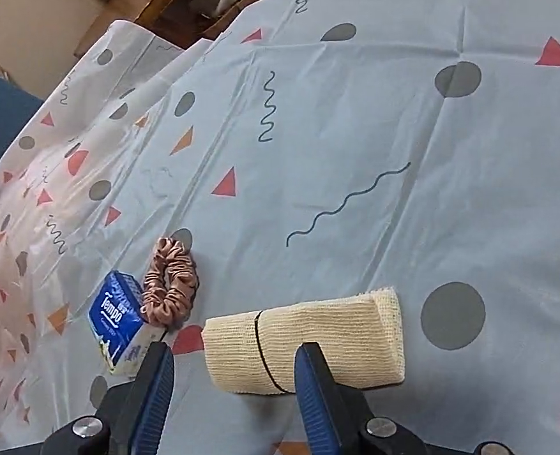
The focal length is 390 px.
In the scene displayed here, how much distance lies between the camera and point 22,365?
462 millimetres

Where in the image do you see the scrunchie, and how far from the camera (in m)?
(171, 281), 0.272 m

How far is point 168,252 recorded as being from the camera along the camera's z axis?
282mm

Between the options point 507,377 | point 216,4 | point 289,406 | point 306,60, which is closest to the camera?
point 507,377

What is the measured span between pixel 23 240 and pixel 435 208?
0.458 m

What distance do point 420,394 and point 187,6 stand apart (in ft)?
3.021

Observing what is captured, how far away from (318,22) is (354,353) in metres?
0.280

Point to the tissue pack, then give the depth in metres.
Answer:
[122, 327], 0.269 metres

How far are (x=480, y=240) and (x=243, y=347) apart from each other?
0.421 ft

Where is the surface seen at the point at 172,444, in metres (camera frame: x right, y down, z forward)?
(-0.070, 0.148, 0.231)

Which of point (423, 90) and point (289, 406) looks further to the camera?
point (423, 90)

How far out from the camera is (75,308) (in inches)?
14.17

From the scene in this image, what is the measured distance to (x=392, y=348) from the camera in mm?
153

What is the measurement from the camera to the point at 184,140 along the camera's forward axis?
1.206ft

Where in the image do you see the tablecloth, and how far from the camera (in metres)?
(497, 184), 0.173 metres

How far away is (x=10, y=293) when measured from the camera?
17.83 inches

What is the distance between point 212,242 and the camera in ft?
0.941

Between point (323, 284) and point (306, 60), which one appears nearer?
point (323, 284)

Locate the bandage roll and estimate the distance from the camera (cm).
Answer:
[344,335], 16.0 cm

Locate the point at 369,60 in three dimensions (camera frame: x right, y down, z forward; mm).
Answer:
(66, -119, 258)

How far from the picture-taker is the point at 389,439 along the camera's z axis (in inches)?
2.86
